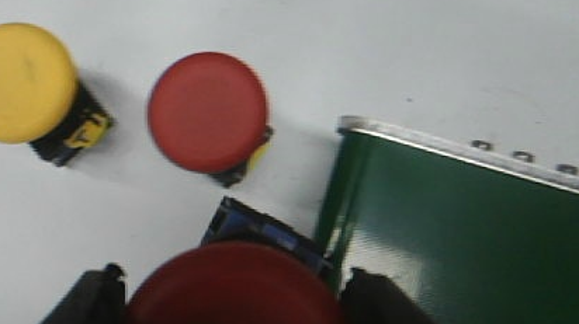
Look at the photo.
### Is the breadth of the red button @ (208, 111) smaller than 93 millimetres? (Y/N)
Y

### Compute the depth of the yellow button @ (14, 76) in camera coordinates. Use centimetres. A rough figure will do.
22

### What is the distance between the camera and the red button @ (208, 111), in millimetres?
217

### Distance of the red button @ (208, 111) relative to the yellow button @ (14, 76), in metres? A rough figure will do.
0.06

